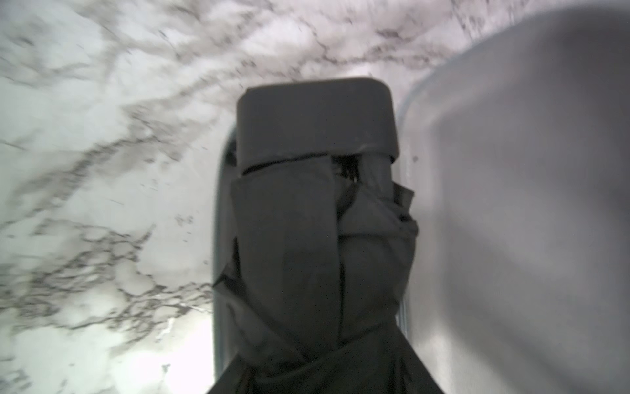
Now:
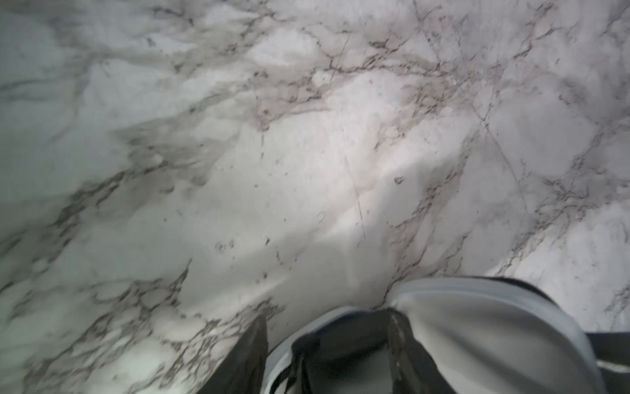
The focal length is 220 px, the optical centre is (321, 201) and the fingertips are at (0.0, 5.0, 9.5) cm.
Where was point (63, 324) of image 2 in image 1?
[60, 249]
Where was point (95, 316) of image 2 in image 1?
[80, 250]
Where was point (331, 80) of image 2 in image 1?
[321, 71]
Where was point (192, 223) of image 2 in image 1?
[163, 193]
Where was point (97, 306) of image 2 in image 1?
[82, 243]
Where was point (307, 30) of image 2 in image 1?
[305, 20]
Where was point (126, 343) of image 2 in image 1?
[95, 280]
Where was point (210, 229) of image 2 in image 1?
[175, 201]
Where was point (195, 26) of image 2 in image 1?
[200, 20]
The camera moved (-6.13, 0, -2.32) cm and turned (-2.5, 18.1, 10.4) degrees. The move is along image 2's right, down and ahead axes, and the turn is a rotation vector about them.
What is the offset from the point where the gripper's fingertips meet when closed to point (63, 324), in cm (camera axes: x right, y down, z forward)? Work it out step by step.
Same point in image 1: (60, 249)
Lens distortion: small
With the camera's turn undone = (60, 249) rotated by (2.5, -18.1, -10.4) degrees = (-184, 354)
Parallax in x = -184 − 63 = -247 px
Pixels from centre = -184 − 321 = -505 px
Depth = (focal length × move right − pixels from centre × move ahead) ÷ parallax = (220 × (-6.13) − (-505) × (-2.32)) ÷ (-247) = (-1348.6 − 1171.6) ÷ (-247) = -2520.2 ÷ (-247) = 10.2 cm
Right of the camera ≈ -12.0 cm
Down from the camera ≈ 5.3 cm
From the fingertips = (right, down, depth) − fingertips = (-12.0, 5.3, 10.2) − (0.0, 5.0, 9.5) = (-12.0, 0.3, 0.7) cm
Would closing now pinch that exact spot? no
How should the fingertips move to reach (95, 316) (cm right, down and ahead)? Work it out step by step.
Same point in image 1: (80, 250)
Lens distortion: small
With the camera's turn undone = (80, 250) rotated by (2.5, -18.1, -10.4) degrees = (-131, 343)
Parallax in x = -131 − 95 = -226 px
Pixels from centre = -131 − 321 = -452 px
Depth = (focal length × move right − pixels from centre × move ahead) ÷ parallax = (220 × (-6.13) − (-452) × (-2.32)) ÷ (-226) = (-1348.6 − 1048.64) ÷ (-226) = -2397.24 ÷ (-226) = 10.6 cm
Right of the camera ≈ -10.9 cm
Down from the camera ≈ 5.2 cm
From the fingertips = (right, down, depth) − fingertips = (-10.9, 5.2, 10.6) − (0.0, 5.0, 9.5) = (-10.9, 0.2, 1.1) cm
Would closing now pinch that exact spot? no
